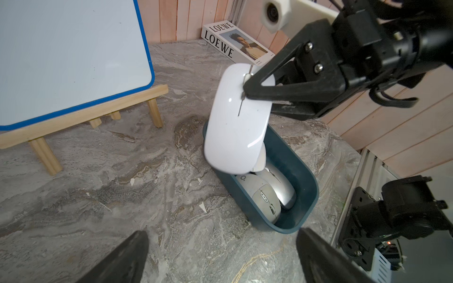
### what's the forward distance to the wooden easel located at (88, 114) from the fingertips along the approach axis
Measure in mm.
148 millimetres along the approach axis.

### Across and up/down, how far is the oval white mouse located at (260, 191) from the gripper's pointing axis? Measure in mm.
Go 70 millimetres to the right and 118 millimetres down.

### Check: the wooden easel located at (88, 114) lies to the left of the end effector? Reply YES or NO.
YES

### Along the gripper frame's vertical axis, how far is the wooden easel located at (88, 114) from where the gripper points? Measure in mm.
The up/down move of the end effector in its own frame that lines it up with the wooden easel located at (88, 114) is 24 millimetres up.

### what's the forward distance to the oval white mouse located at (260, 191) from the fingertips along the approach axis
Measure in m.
Roughly 0.164 metres.

